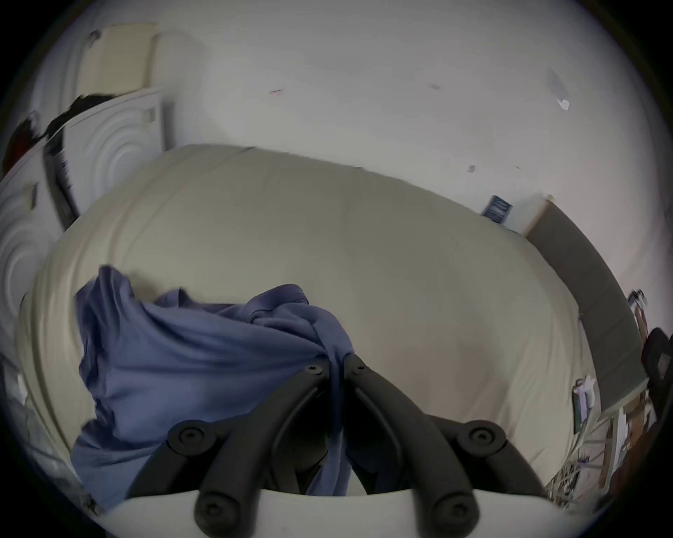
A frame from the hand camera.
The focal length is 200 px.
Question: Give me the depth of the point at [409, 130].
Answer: It's roughly 0.688 m from the lens.

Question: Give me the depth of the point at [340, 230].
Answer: It's roughly 0.409 m from the lens.

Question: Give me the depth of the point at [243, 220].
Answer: It's roughly 0.363 m from the lens.

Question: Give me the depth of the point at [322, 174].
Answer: It's roughly 0.613 m from the lens.

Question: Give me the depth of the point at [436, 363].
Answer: It's roughly 0.253 m from the lens.

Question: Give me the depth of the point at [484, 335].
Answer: It's roughly 0.303 m from the lens.

